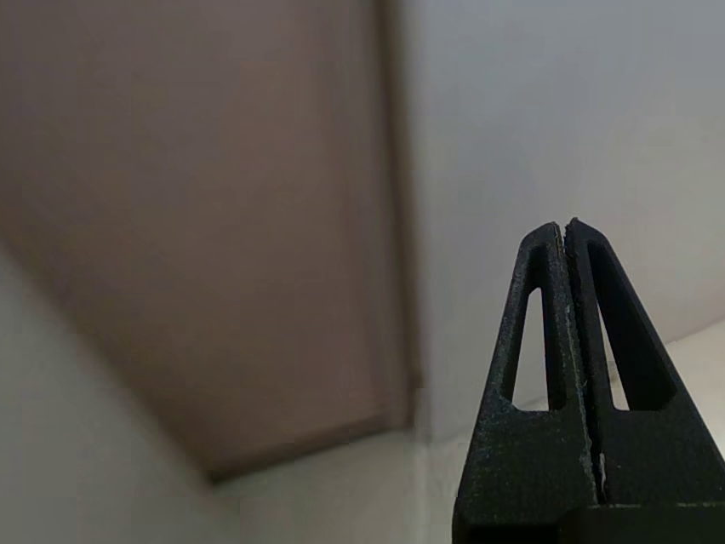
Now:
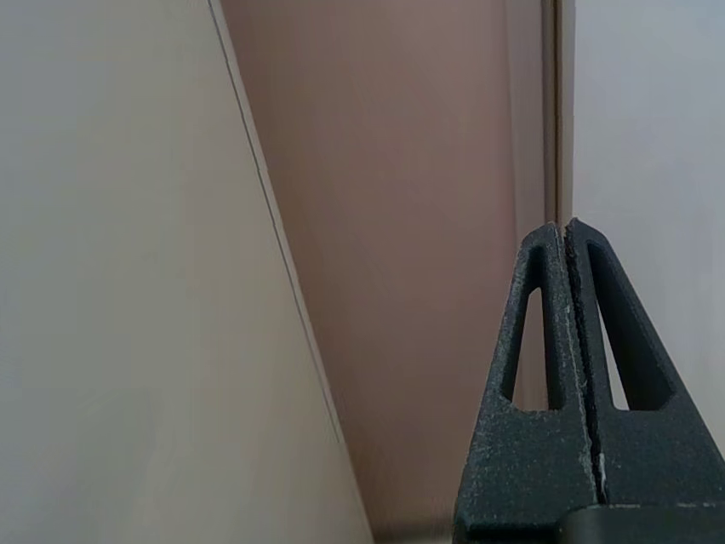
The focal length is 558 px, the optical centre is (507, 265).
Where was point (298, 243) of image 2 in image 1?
[13, 228]
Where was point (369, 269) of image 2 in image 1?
[142, 244]
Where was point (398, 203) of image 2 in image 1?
[164, 160]
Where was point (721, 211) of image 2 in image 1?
[583, 138]
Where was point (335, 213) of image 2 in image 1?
[64, 182]
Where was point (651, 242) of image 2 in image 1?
[507, 180]
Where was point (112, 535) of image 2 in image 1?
out of view
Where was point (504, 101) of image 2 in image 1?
[297, 10]
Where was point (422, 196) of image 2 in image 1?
[198, 146]
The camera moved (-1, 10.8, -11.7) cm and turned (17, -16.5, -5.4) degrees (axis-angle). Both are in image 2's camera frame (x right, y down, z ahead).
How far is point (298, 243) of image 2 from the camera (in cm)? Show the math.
In image 1: (13, 228)
Lens distortion: small
Without the rotation = (13, 228) rotated by (-17, 16.5, 5.4) degrees = (240, 356)
Disparity in y = 356 - 243 = 113 px
Pixels from centre = 356 - 265 = 91 px
Depth = (focal length * move down - pixels from centre * move ahead) / disparity = (558 * 10.8 - 91 * (-11.7)) / 113 = (6026.4 - (-1064.7)) / 113 = 7091.1 / 113 = 62.8 cm
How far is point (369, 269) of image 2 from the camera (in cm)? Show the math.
In image 1: (142, 244)
Lens distortion: small
Without the rotation = (142, 244) rotated by (-17, 16.5, 5.4) degrees = (330, 381)
Disparity in y = 381 - 269 = 112 px
Pixels from centre = 381 - 265 = 116 px
Depth = (focal length * move down - pixels from centre * move ahead) / disparity = (558 * 10.8 - 116 * (-11.7)) / 112 = (6026.4 - (-1357.2)) / 112 = 7383.6 / 112 = 65.9 cm
